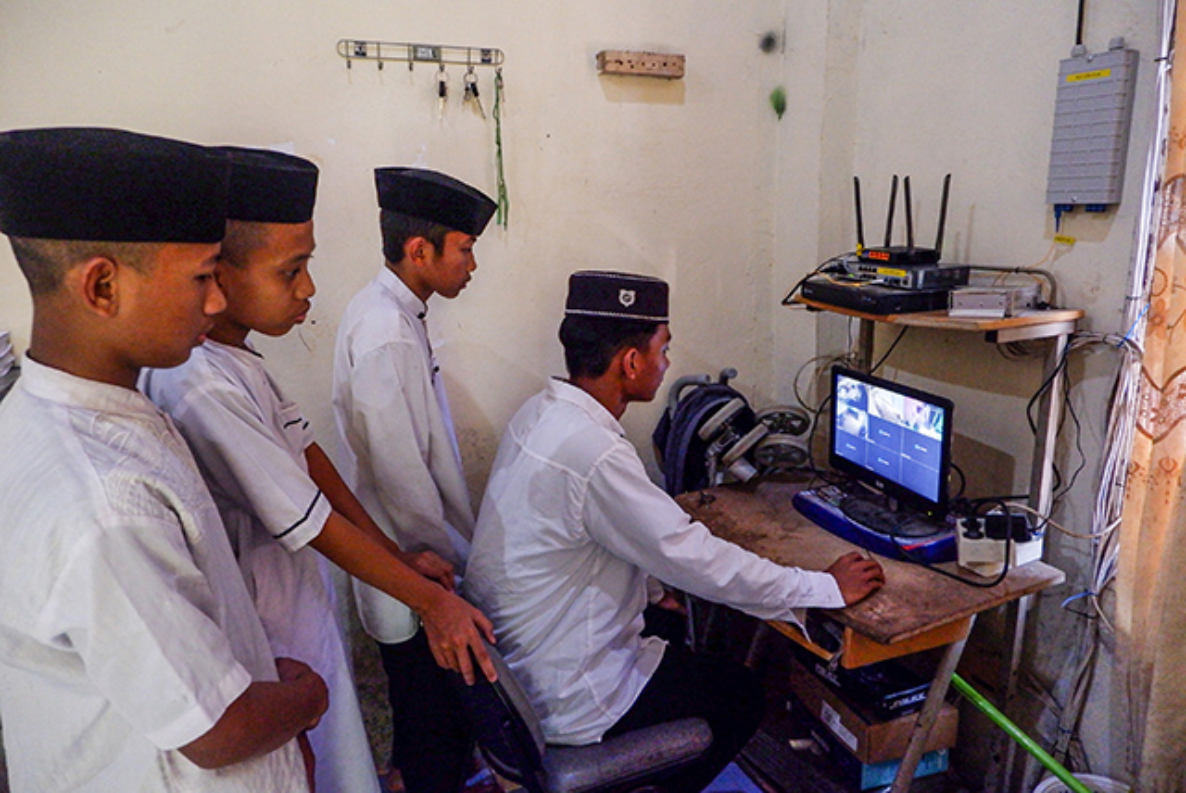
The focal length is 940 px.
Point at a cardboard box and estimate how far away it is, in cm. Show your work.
Position in the image: (866, 723)
Endpoints: (790, 688), (949, 747)
Size in pixels = √((949 − 790)² + (747 − 688)²) = 170 px
Real size ≈ 36.9 cm
Depth = focal length × real size ÷ size in pixels = 940 × 36.9 ÷ 170 = 204.0 cm
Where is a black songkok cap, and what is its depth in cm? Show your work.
Position in the image: (434, 199)
Endpoints: (375, 180), (492, 215)
Size in pixels = √((492 − 375)² + (215 − 180)²) = 122 px
Real size ≈ 25.6 cm
Depth = focal length × real size ÷ size in pixels = 940 × 25.6 ÷ 122 = 197.2 cm
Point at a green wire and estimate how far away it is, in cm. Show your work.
Position in the image: (499, 156)
Endpoints: (497, 69), (503, 226)
Size in pixels = √((503 − 497)² + (226 − 69)²) = 157 px
Real size ≈ 40.1 cm
Depth = focal length × real size ÷ size in pixels = 940 × 40.1 ÷ 157 = 240.1 cm
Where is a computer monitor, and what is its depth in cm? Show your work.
Position in the image: (892, 438)
Endpoints: (832, 369), (946, 512)
Size in pixels = √((946 − 832)² + (512 − 369)²) = 183 px
Real size ≈ 38.5 cm
Depth = focal length × real size ÷ size in pixels = 940 × 38.5 ÷ 183 = 197.8 cm
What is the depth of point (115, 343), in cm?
110.1
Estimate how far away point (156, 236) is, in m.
1.099
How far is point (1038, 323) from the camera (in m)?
1.792
